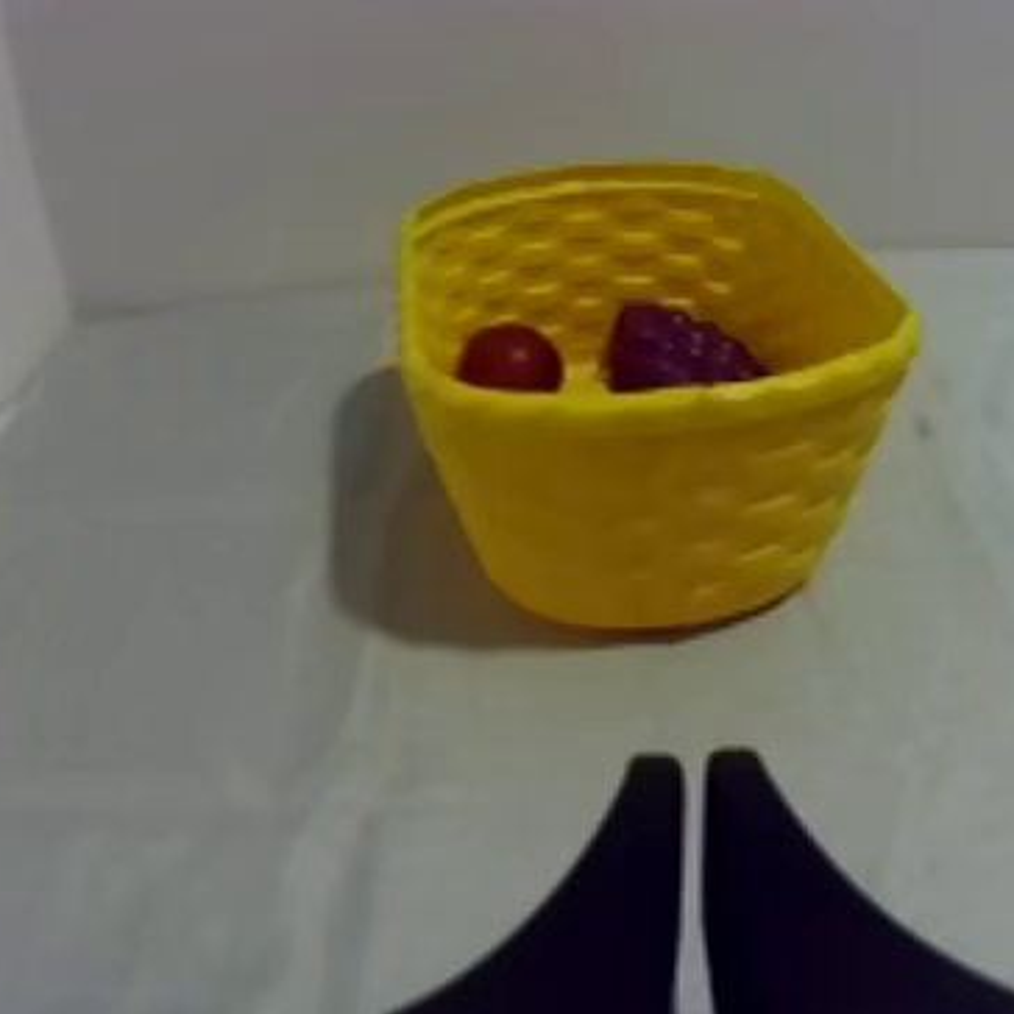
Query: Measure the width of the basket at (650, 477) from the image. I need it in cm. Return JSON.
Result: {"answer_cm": 16.5}
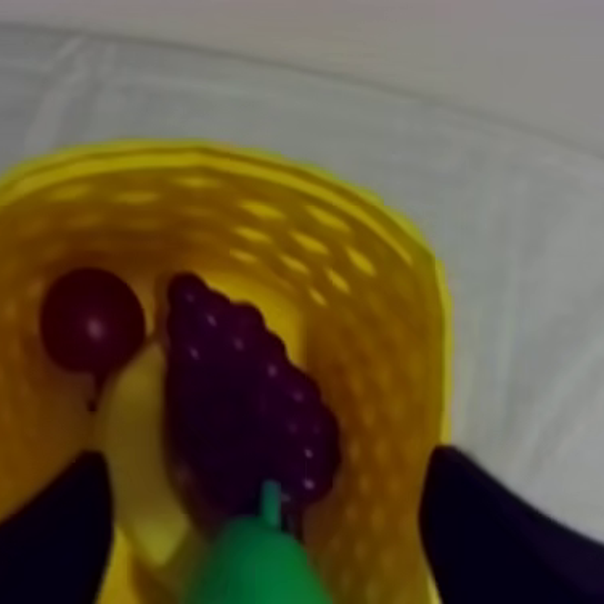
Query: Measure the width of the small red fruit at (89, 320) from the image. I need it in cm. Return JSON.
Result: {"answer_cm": 5.2}
